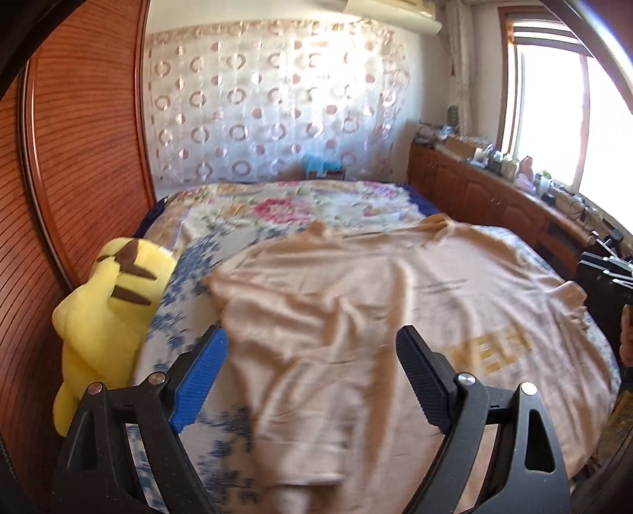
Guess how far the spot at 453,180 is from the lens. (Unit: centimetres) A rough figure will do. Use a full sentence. From the lens, the spot at 453,180 is about 154 centimetres away.
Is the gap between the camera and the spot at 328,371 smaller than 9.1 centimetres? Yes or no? No.
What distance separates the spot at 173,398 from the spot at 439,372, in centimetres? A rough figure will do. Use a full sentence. From the spot at 173,398 to the spot at 439,372 it is 9 centimetres.
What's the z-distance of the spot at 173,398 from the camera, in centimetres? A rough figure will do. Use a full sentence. The camera is separated from the spot at 173,398 by 6 centimetres.
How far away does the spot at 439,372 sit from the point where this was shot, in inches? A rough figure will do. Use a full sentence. From where the picture was taken, the spot at 439,372 is about 3 inches away.
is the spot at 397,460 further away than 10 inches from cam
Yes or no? No.
